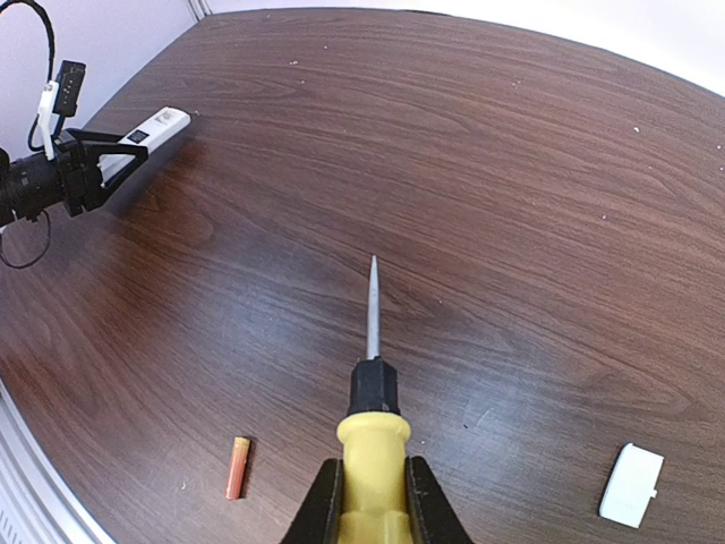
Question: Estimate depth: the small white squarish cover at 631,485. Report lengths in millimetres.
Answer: Close to 173 mm.

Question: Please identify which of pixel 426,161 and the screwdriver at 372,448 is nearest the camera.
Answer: Closer: the screwdriver at 372,448

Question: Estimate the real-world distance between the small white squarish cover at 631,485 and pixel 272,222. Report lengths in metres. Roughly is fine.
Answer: It comes to 0.33 m.

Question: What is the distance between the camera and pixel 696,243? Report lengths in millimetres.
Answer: The depth is 243 mm.

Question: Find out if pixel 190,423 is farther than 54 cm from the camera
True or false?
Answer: False

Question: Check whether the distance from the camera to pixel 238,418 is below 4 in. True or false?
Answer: False

